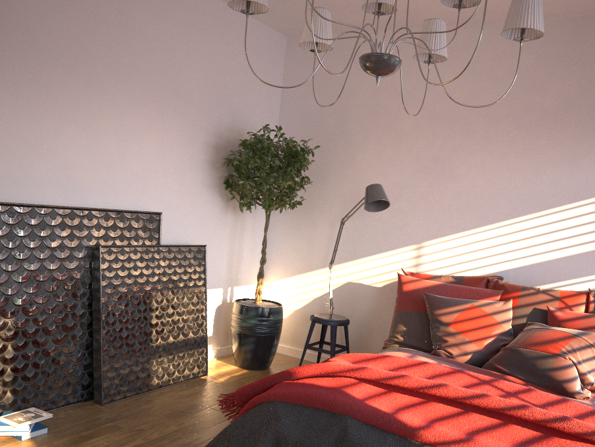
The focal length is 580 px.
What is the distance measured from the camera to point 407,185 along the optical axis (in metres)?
4.83

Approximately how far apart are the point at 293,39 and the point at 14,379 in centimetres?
371

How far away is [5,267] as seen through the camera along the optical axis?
323cm

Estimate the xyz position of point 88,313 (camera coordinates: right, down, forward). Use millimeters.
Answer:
(-1339, 577, 3710)

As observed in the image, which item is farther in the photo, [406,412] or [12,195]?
[12,195]

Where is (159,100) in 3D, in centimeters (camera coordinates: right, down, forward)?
(-98, -87, 424)

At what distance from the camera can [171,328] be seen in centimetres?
421

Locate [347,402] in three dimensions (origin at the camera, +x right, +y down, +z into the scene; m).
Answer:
(0.23, 0.82, 2.63)

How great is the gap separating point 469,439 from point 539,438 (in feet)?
0.99

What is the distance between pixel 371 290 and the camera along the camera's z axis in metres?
4.97

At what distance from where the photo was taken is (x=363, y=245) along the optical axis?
502 cm

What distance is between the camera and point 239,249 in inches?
205

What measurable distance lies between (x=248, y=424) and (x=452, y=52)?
3335 millimetres

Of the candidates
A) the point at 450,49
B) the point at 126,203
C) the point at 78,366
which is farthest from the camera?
the point at 450,49

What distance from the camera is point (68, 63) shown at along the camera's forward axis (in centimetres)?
359

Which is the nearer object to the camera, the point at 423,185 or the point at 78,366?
the point at 78,366

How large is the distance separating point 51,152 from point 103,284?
0.86 meters

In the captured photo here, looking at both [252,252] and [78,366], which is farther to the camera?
[252,252]

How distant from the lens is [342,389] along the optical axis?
275 centimetres

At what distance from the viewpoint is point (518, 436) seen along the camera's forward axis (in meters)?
2.39

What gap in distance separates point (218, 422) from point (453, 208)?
244 centimetres

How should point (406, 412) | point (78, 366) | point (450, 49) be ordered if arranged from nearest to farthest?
point (406, 412), point (78, 366), point (450, 49)

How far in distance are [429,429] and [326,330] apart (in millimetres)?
2610
